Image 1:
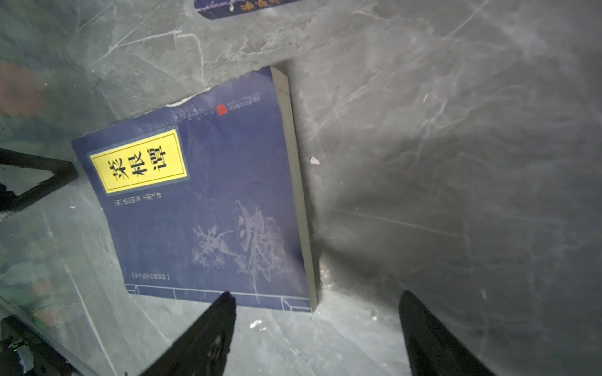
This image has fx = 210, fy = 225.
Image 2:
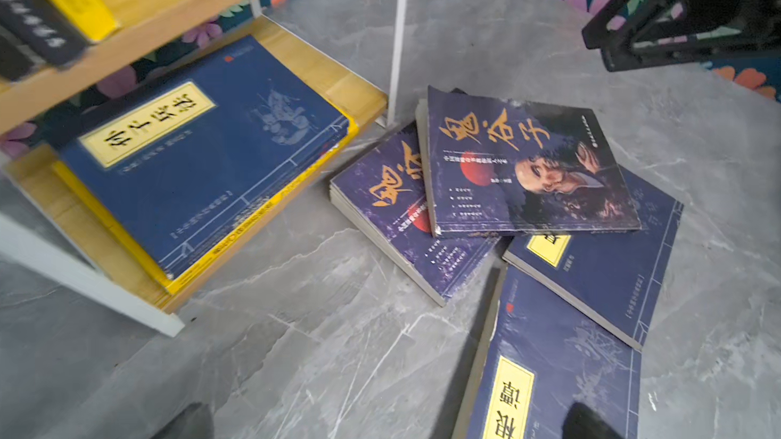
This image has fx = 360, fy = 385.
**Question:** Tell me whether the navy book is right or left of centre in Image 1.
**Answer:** left

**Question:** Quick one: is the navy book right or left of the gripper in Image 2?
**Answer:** right

